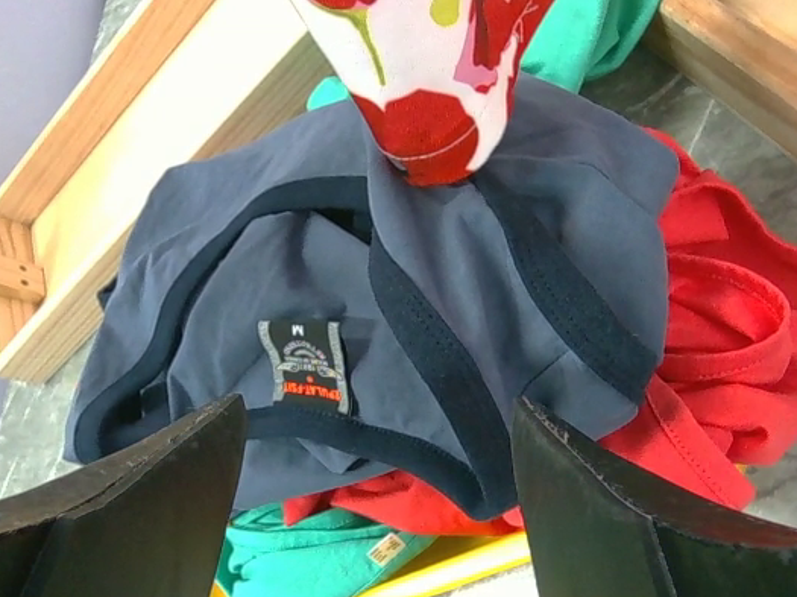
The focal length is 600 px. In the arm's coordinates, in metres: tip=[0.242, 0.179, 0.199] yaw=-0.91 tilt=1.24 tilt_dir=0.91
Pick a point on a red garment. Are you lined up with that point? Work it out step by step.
Red garment: pixel (770, 316)
Where the gripper would land if lowered straight down: (460, 429)
Error right in the image ~ 0.081 m
Error up in the image ~ 0.044 m
Image right, in the arm's axes = (cos(yaw), sin(yaw)) = (cos(-0.91), sin(-0.91)) = (0.614, -0.790)
Image up, in the arm's axes = (-sin(yaw), cos(yaw)) = (0.790, 0.614)
Move = error right * image right + error up * image up = 0.081 * (0.614, -0.790) + 0.044 * (0.790, 0.614) = (0.084, -0.037) m
Target = tip + move = (0.242, 0.179) + (0.084, -0.037) = (0.326, 0.142) m
Distance to move = sqrt(0.084**2 + (-0.037)**2) = 0.092 m
Lined up (within 0.02 m)? 0.092 >= 0.02, so no
